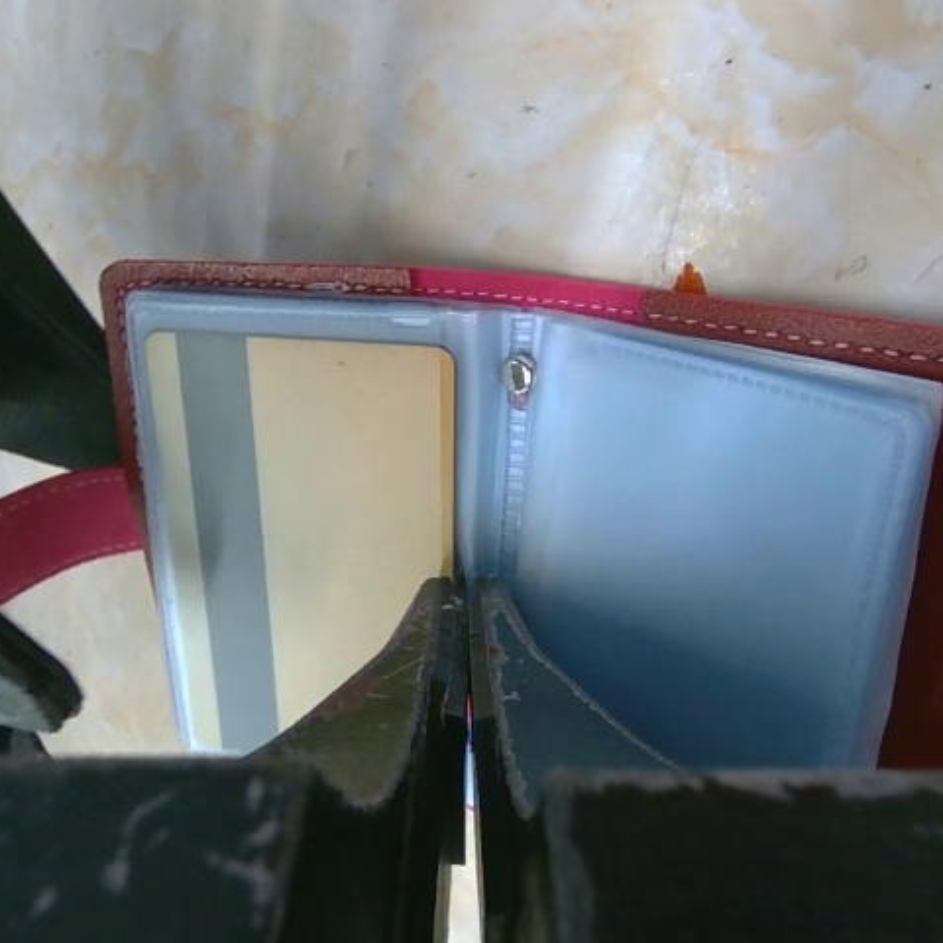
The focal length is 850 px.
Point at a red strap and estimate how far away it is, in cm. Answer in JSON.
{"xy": [63, 521], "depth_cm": 16.1}
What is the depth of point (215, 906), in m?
0.030
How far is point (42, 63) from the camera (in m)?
0.255
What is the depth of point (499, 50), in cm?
13.3
